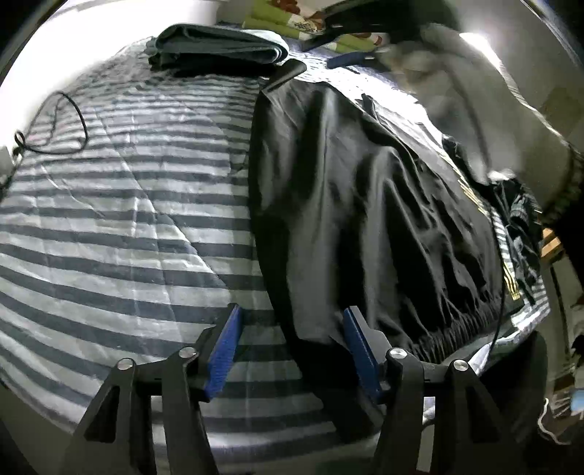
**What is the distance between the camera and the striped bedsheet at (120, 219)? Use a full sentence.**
The camera sees the striped bedsheet at (120, 219) at a depth of 13.2 centimeters.

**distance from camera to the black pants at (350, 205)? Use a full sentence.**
In this image, the depth of the black pants at (350, 205) is roughly 20.2 centimeters.

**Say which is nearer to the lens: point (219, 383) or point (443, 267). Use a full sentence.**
Comparing point (219, 383) and point (443, 267), the smaller distance from the camera belongs to point (219, 383).

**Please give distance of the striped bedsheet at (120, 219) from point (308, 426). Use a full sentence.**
The striped bedsheet at (120, 219) and point (308, 426) are 19.1 centimeters apart.

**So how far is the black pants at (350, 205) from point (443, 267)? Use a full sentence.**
The actual distance between the black pants at (350, 205) and point (443, 267) is close to 12.2 centimeters.

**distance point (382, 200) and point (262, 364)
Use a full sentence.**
The straight-line distance between point (382, 200) and point (262, 364) is 19.0 centimeters.

